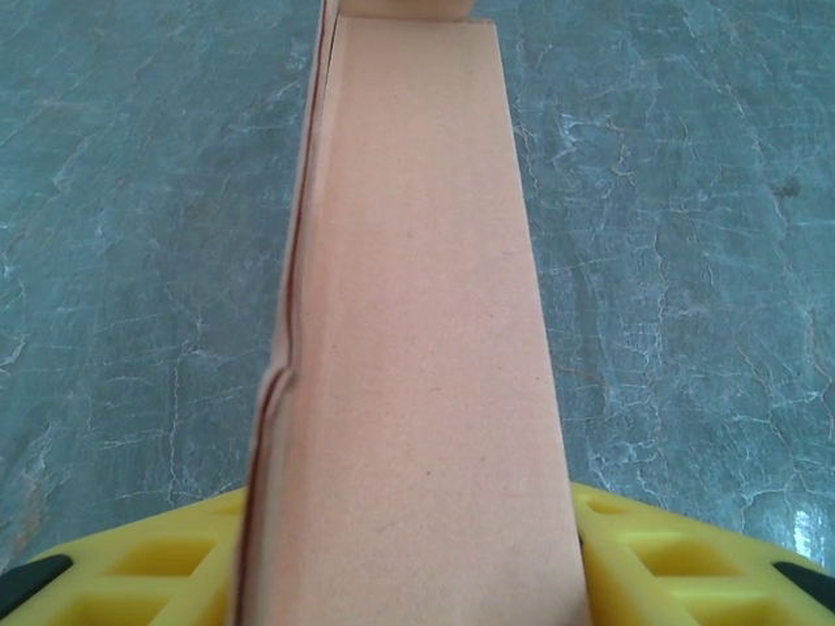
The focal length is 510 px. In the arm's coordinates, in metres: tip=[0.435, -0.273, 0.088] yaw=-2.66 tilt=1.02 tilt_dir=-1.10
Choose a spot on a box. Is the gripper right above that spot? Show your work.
Box: pixel (418, 326)
Spot straight below the gripper: (417, 504)
Offset right in the image ~ 0.000 m
Offset up in the image ~ 0.022 m
Image right, in the arm's axes = (cos(yaw), sin(yaw)) = (cos(-2.66), sin(-2.66)) = (-0.886, -0.463)
Image up, in the arm's axes = (-sin(yaw), cos(yaw)) = (0.463, -0.886)
Move = offset right * image right + offset up * image up = 0.000 * (-0.886, -0.463) + 0.022 * (0.463, -0.886) = (0.010, -0.019) m
New position = tip + move = (0.435, -0.273) + (0.010, -0.019) = (0.445, -0.292) m
Distance to move = sqrt(0.010**2 + (-0.019)**2) = 0.021 m
Lined up (within 0.02 m)? 0.021 >= 0.02, so no
